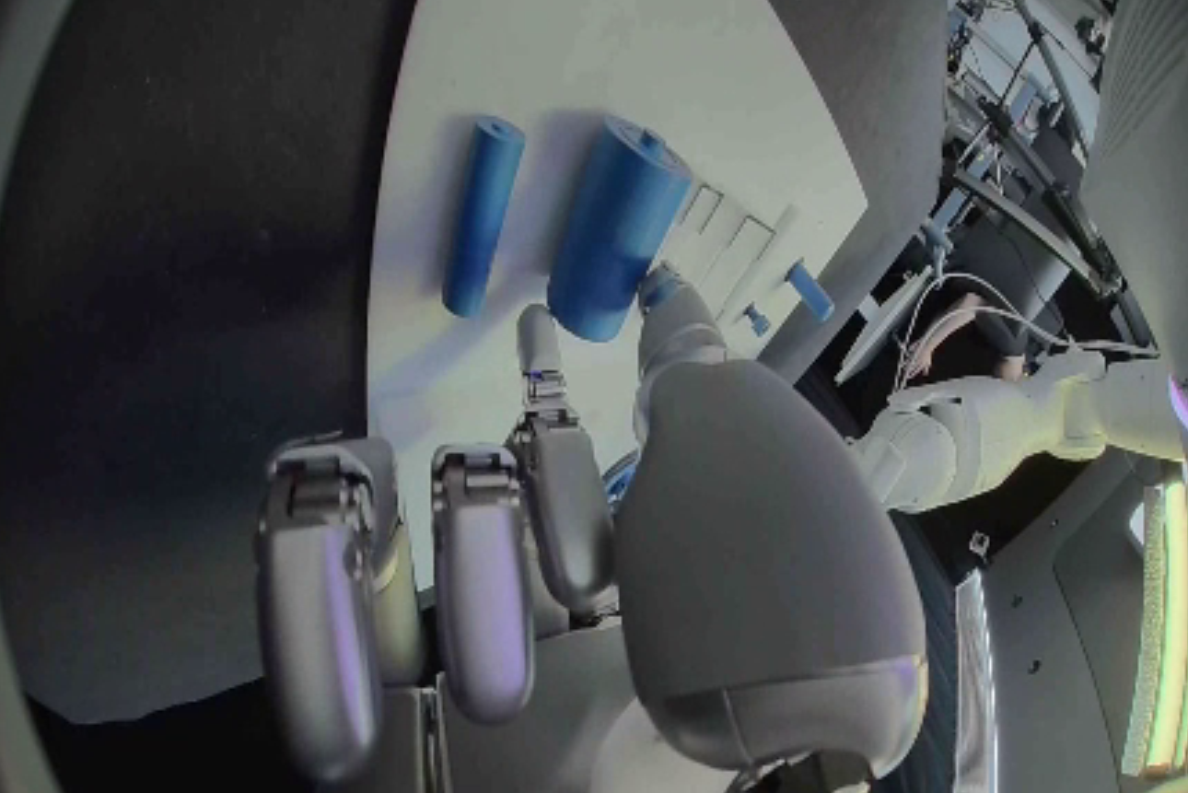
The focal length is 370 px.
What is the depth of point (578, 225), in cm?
11.7
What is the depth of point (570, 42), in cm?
8.4
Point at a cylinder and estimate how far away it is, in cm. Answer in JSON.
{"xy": [634, 186], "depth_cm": 10.4}
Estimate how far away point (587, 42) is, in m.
0.09
